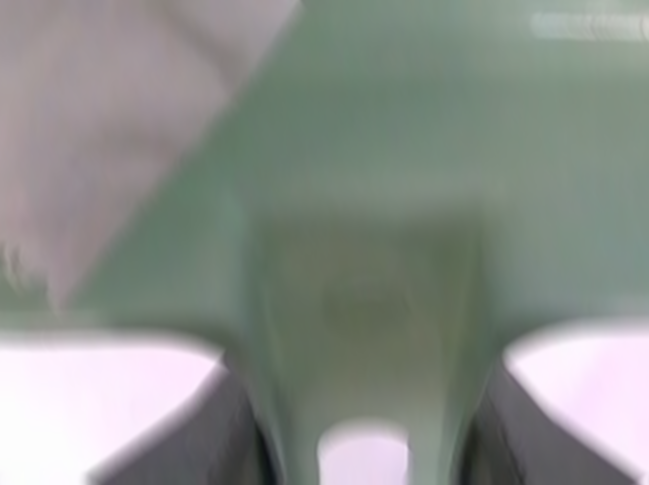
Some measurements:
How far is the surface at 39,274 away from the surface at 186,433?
2.3 centimeters

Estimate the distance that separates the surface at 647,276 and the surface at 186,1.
5.2 centimeters

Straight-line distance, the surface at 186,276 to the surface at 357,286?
1.8 centimeters

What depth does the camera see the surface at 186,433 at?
10.0 centimeters

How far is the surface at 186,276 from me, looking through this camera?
9.4 centimeters

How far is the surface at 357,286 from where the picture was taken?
9.8 centimeters

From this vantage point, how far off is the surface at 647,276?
8.6 centimeters

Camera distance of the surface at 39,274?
9.1 centimeters

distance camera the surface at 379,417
10.6 centimeters

